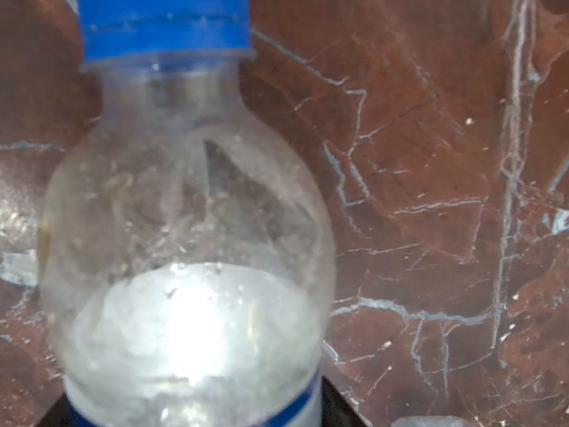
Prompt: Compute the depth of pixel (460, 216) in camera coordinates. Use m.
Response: 0.142 metres

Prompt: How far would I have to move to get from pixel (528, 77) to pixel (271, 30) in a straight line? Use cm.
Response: 8.6 centimetres

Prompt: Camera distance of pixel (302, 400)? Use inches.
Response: 2.8 inches

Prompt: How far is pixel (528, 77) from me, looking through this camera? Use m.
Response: 0.128 metres

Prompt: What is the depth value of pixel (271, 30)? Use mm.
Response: 90 millimetres

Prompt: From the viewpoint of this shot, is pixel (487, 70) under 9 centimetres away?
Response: no

